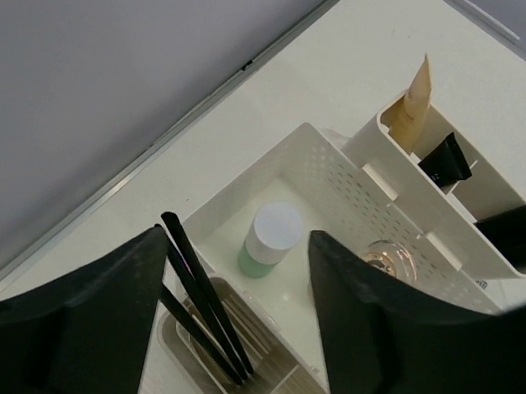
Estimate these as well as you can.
Straight-line distance, gripper fingertips to the thin black pencil at column 170, row 219?
a. 5 cm
b. 3 cm
b
